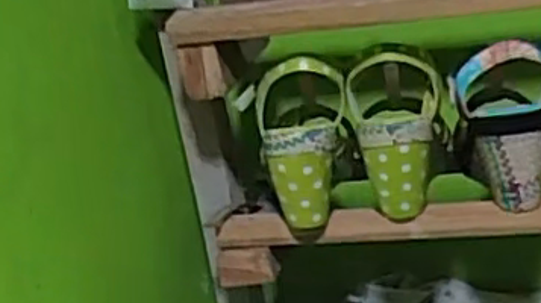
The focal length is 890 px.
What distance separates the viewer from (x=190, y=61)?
0.73m

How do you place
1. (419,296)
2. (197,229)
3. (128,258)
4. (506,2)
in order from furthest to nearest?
(419,296) → (197,229) → (128,258) → (506,2)

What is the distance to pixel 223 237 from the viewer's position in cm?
78.9

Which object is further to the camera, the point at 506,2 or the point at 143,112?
the point at 143,112

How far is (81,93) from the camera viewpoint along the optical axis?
2.285ft

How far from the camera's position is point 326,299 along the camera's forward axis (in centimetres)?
111.0

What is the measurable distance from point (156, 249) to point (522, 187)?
32.4 cm

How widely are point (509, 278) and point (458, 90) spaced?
43.8 cm

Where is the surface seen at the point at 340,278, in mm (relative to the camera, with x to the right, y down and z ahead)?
(87, 158, 1109)

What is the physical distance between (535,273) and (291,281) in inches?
11.91

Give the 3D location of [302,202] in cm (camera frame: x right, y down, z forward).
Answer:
(2.6, 4.2, 73.7)

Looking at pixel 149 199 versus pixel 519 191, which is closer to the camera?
pixel 519 191

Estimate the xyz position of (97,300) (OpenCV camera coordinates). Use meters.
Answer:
(-0.137, 0.119, 0.715)

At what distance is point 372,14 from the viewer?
69.5cm

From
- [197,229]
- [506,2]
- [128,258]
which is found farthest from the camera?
[197,229]

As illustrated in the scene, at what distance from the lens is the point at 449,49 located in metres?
0.94

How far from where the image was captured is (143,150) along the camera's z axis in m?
0.79

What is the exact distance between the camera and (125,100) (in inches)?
30.32

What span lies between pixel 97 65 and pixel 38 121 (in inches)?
4.24

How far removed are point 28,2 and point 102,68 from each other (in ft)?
0.35

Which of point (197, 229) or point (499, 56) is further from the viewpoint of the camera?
point (197, 229)

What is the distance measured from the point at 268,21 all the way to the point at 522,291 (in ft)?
1.94

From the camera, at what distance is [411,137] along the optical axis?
707mm
